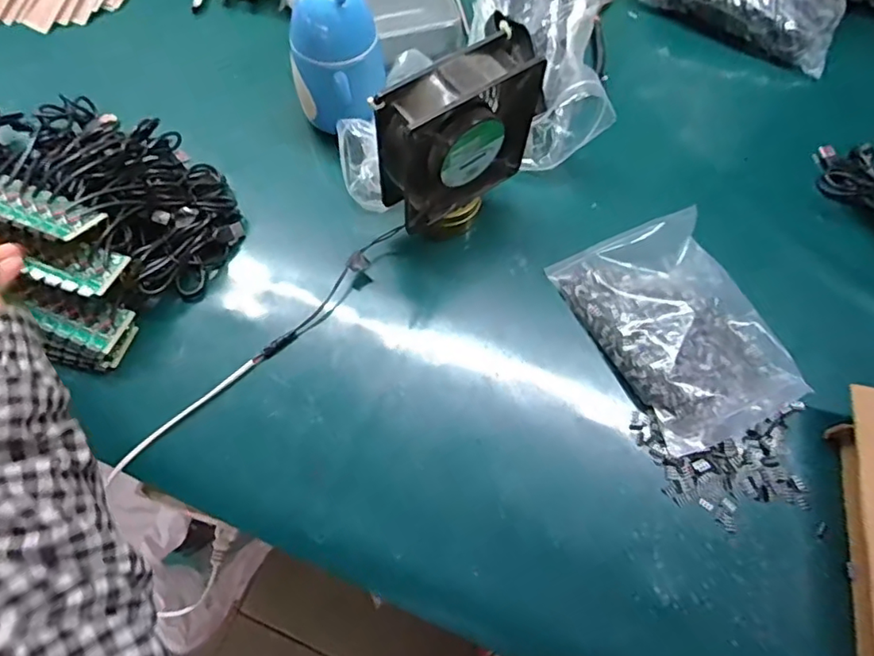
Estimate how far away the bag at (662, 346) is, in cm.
43.5
